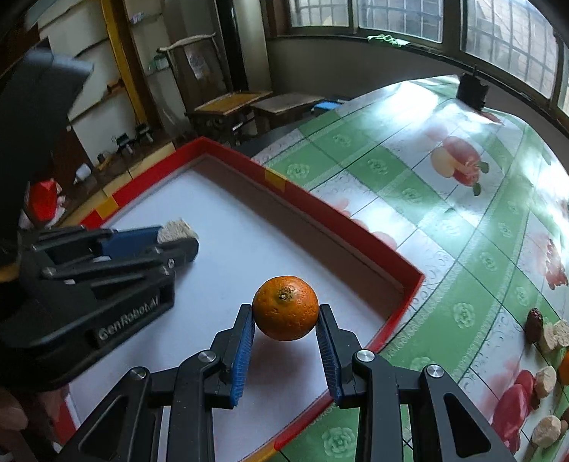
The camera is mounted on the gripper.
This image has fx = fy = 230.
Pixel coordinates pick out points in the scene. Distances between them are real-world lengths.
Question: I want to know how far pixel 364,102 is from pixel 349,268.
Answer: about 0.245 m

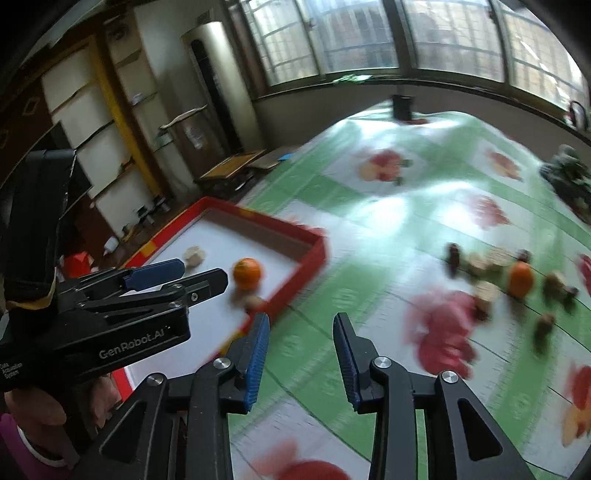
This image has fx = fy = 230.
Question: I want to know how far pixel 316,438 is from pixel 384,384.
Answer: about 0.110 m

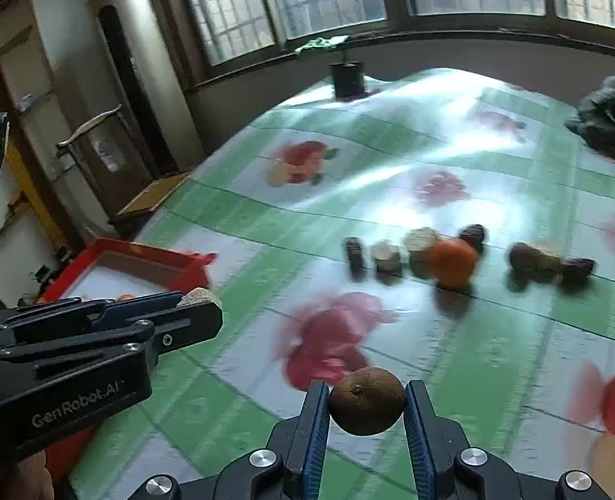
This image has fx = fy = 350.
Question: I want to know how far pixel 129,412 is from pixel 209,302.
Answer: about 0.151 m

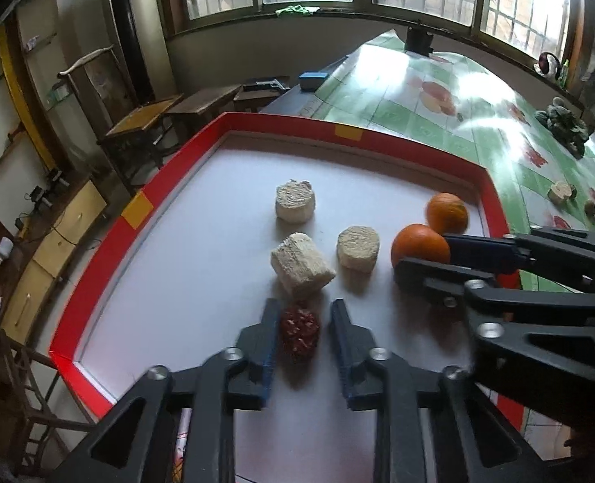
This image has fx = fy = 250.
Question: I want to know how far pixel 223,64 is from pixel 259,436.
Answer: about 1.802 m

